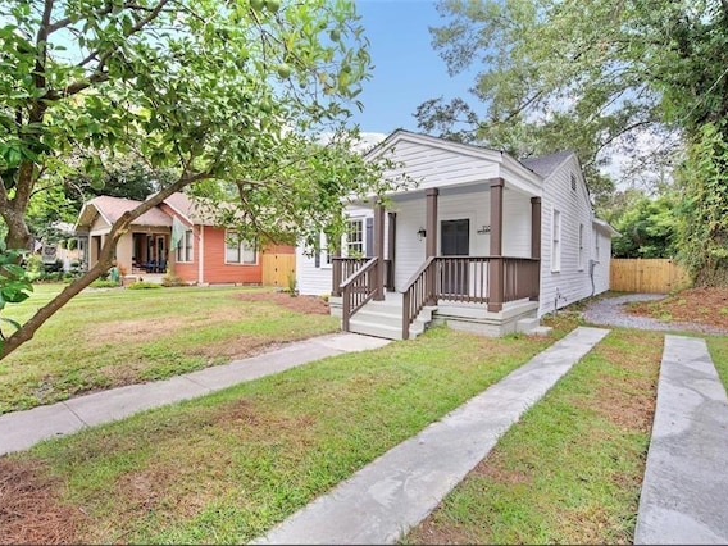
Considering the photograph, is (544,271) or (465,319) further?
(544,271)

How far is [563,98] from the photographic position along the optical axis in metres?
13.3

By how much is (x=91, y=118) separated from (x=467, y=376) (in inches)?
168

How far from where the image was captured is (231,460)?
2666 millimetres

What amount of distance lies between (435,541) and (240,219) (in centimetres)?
324

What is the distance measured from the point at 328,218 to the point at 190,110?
153cm

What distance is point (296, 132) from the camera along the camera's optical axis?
3460mm

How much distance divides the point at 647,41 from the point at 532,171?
5030 mm

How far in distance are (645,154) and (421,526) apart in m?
18.4

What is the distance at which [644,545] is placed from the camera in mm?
1950

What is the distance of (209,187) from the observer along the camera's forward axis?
3938mm

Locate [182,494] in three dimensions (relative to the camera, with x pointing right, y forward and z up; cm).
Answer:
(-105, 230, -128)

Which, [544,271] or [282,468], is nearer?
[282,468]

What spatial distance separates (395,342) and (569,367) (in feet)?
8.36

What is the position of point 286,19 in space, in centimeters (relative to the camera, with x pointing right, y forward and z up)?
(-47, 240, 152)

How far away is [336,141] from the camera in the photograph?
353 cm

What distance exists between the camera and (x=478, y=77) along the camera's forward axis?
632 inches

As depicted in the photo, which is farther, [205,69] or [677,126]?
[677,126]

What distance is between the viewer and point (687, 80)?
33.0 ft

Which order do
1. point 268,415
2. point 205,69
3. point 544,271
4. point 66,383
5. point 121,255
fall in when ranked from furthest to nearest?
1. point 121,255
2. point 544,271
3. point 66,383
4. point 268,415
5. point 205,69

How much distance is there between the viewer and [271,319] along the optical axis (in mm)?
8418

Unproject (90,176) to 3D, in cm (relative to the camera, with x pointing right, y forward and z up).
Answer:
(-189, 272, 67)

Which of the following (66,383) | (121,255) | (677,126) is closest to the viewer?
(66,383)
